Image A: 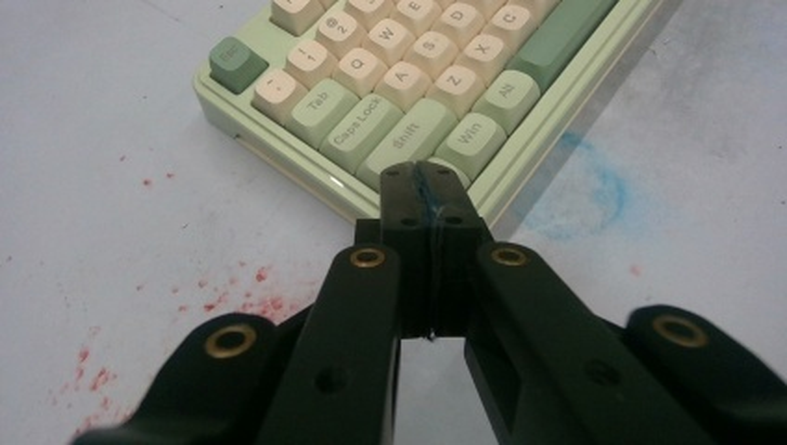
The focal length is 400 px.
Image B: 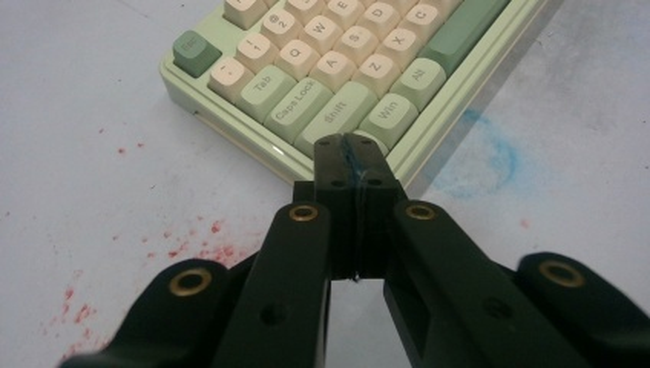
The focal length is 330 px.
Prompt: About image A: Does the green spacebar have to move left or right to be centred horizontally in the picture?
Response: left

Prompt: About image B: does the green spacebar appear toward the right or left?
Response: right

